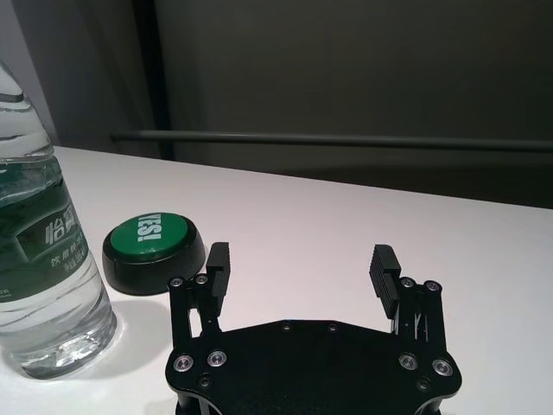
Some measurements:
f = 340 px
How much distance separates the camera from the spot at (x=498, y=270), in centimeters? 31.9
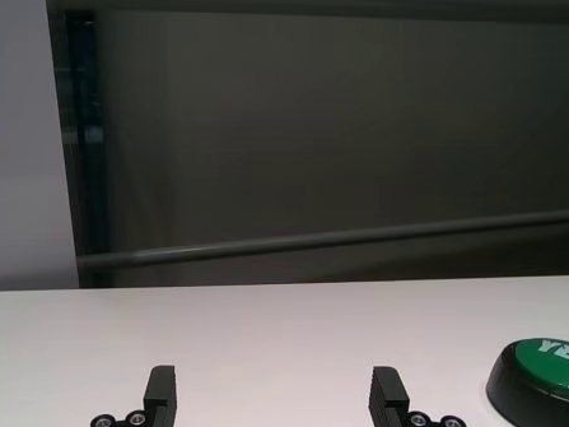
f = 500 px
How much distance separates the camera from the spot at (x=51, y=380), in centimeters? 34.0
